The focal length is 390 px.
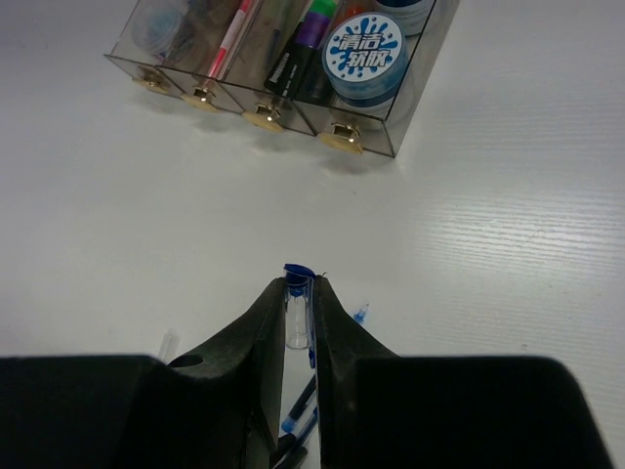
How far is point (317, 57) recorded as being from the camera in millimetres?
356

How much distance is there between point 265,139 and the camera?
0.386m

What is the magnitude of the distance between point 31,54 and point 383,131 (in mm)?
564

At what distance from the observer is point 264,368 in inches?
3.18

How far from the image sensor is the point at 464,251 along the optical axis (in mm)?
299

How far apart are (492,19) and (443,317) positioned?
0.262 metres

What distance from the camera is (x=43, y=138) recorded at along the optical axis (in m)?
0.502

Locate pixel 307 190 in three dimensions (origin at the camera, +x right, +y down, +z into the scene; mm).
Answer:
(-7, -44, 357)

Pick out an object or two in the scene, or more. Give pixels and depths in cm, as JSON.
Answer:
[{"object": "containers", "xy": [415, 93], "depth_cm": 32.2}, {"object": "pink pen", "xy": [232, 34], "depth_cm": 42.0}, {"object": "round roll", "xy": [363, 51], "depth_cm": 28.7}]

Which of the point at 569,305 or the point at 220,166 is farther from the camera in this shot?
the point at 220,166

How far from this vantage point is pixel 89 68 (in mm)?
504

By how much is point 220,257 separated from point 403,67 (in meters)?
0.231

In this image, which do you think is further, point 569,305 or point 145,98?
point 145,98

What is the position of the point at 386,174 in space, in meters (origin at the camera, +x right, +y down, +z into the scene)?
(0.062, -0.055, 0.335)

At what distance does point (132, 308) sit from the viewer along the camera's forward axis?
392 mm

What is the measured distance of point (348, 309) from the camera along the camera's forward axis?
0.319m

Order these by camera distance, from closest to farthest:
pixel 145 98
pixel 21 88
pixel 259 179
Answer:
pixel 259 179
pixel 145 98
pixel 21 88

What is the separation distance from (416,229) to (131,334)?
295mm
